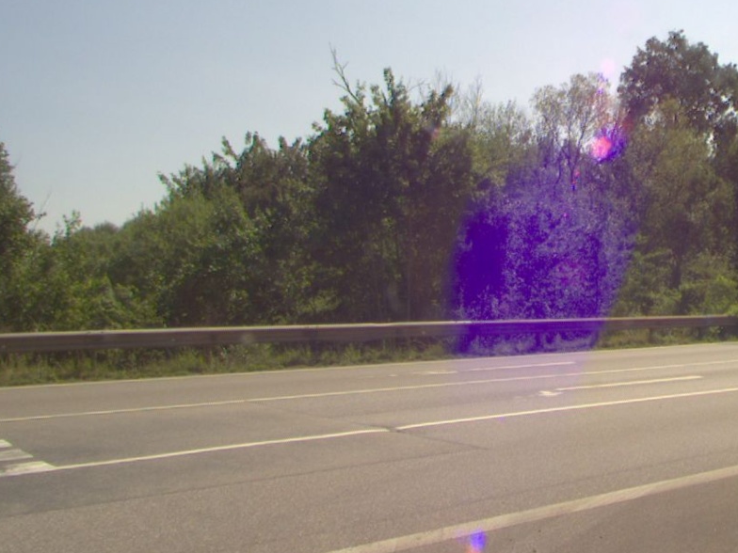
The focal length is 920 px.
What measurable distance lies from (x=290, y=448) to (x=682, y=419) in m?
4.52

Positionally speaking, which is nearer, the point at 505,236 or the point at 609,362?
the point at 609,362

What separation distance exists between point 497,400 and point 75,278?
497 inches

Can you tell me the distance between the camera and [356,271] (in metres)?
25.2

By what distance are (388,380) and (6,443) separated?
6.86 meters

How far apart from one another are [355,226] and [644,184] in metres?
38.8

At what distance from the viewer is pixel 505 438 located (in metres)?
9.27

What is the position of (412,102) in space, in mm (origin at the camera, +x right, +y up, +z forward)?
(1181, 4307, 23933)

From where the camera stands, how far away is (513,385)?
14.6m

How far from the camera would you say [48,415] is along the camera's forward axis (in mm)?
11829

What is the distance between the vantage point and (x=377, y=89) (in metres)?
22.6

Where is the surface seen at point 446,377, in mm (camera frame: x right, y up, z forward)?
(1368, -1670, 15901)

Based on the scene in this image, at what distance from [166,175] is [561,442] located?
4879 cm

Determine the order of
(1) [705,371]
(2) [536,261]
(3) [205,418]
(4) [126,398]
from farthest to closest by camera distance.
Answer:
(2) [536,261] → (1) [705,371] → (4) [126,398] → (3) [205,418]

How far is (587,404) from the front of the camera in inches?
464

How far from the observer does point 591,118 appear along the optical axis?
2041 inches

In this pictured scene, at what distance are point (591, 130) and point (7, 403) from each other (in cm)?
4470

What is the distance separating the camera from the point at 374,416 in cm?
1134

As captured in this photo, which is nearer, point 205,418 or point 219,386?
point 205,418

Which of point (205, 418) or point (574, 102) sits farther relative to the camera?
point (574, 102)

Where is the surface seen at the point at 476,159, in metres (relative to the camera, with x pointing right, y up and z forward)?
(2.89, 2.98, 24.39)

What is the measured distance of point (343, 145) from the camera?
23.3 m

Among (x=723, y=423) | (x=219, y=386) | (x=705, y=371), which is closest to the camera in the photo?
(x=723, y=423)
